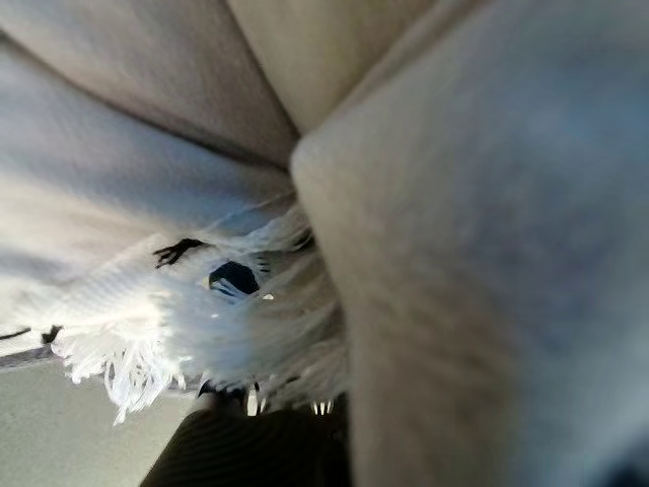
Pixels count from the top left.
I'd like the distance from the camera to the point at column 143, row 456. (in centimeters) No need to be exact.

70 centimeters

